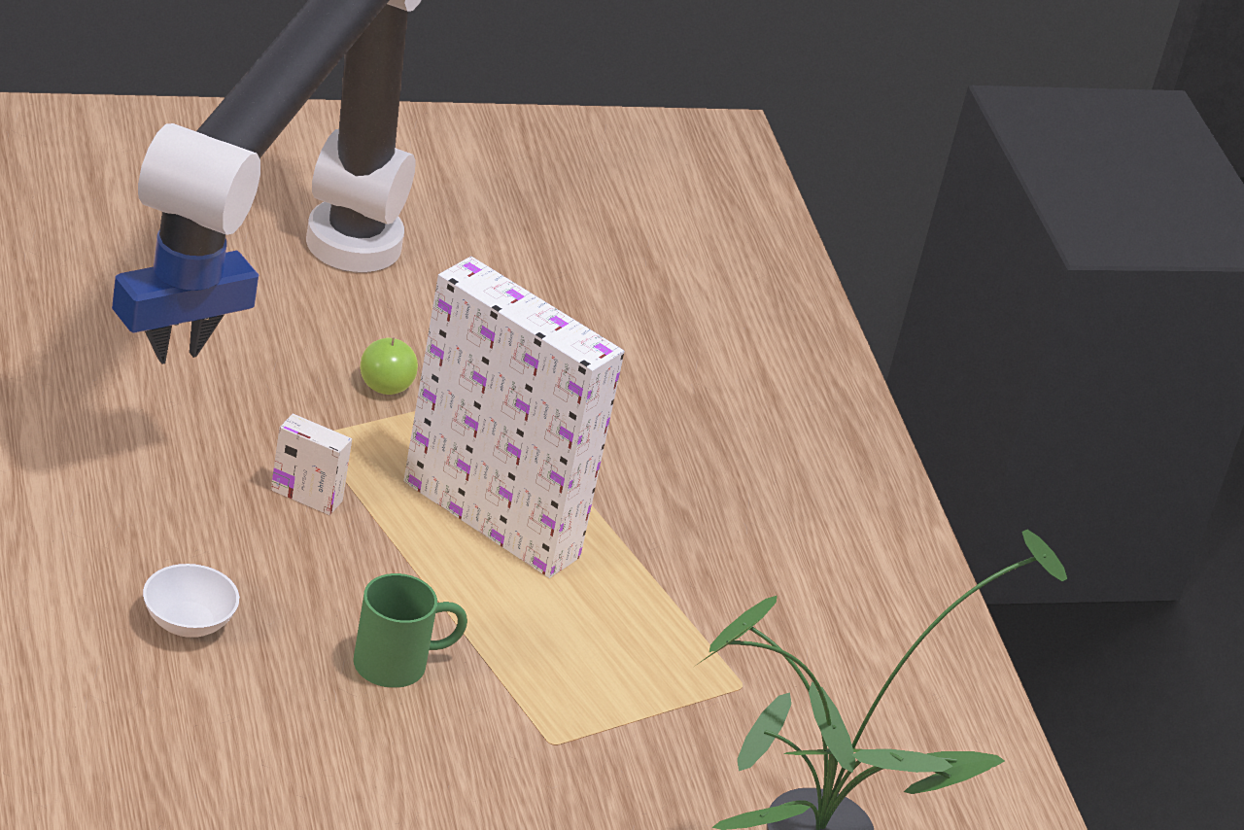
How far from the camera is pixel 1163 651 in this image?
4840 mm

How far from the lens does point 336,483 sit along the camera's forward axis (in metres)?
3.43

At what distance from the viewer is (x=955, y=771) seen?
296.8 cm

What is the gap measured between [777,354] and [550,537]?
0.53 metres

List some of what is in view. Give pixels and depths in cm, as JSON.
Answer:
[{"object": "mug", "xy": [399, 630], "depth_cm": 321.4}, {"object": "box", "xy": [311, 464], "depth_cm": 342.6}]

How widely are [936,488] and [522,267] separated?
4.126 feet

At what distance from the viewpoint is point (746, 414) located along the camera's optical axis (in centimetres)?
371.9

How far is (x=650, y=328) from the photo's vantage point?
3818 mm

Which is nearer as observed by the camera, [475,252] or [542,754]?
[542,754]

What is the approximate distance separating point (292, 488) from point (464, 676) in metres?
0.31

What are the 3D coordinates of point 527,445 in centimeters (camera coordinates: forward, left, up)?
(337.0, 9.7, -3.1)

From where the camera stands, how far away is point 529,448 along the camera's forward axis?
3.37m

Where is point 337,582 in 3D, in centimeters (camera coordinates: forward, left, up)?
(337.2, 29.2, -17.2)

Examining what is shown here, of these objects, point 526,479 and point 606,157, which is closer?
point 526,479

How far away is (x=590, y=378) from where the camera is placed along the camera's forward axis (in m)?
3.27

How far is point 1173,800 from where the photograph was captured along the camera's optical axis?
15.043 ft

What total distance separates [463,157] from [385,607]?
90.6 cm

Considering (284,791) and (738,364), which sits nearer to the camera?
(284,791)
